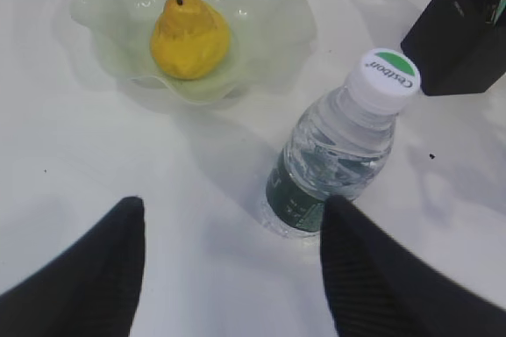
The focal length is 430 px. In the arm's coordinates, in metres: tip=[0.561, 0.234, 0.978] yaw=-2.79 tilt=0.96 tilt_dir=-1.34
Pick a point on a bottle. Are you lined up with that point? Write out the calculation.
Bottle: pixel (338, 148)
Spot straight below the gripper: (174, 335)
Gap right in the picture ≈ 0.076 m
Gap up in the picture ≈ 0.082 m
Picture right, in the arm's axes = (cos(yaw), sin(yaw)) = (cos(-2.79), sin(-2.79)) = (-0.939, -0.344)
Picture up, in the arm's axes = (-sin(yaw), cos(yaw)) = (0.344, -0.939)
Move = gap right × picture right + gap up × picture up = 0.076 × (-0.939, -0.344) + 0.082 × (0.344, -0.939) = (-0.043, -0.103) m
Target = tip + move = (0.561, 0.234) + (-0.043, -0.103) = (0.518, 0.131) m
Distance to move = √((-0.043)² + (-0.103)²) = 0.112 m
Lined up (within 0.02 m)? 0.112 ≥ 0.02, so no
